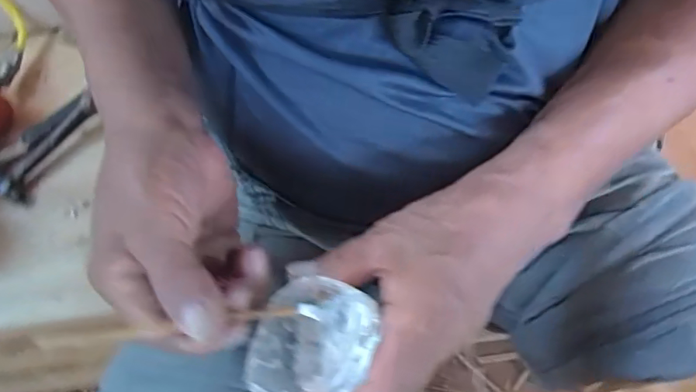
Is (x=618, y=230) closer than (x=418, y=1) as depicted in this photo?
No

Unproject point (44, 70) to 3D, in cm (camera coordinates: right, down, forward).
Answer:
(-36.2, -15.0, 60.6)

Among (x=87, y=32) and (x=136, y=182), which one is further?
(x=87, y=32)

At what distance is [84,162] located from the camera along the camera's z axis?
54.5 cm

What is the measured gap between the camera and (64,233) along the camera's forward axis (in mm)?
527

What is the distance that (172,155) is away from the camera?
23.8cm

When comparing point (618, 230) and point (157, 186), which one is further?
point (618, 230)

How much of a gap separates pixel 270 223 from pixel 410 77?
0.468ft

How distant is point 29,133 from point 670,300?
62.2 cm

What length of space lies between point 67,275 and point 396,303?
41.7 cm

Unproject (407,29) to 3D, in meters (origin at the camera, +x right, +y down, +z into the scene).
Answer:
(0.028, -0.079, 0.244)

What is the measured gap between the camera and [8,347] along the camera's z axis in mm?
534

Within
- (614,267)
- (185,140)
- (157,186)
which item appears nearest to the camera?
(157,186)

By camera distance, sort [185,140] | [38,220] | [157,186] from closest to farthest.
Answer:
[157,186] < [185,140] < [38,220]

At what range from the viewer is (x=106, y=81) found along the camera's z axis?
0.268 m

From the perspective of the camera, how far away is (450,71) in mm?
254

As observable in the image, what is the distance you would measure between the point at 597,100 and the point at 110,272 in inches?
9.89

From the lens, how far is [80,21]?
286mm

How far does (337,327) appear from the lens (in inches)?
10.26

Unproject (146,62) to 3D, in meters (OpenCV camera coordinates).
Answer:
(-0.107, -0.070, 0.269)

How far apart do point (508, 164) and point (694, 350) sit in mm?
169

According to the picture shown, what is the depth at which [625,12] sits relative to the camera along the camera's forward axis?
0.288m

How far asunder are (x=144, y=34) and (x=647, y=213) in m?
0.333
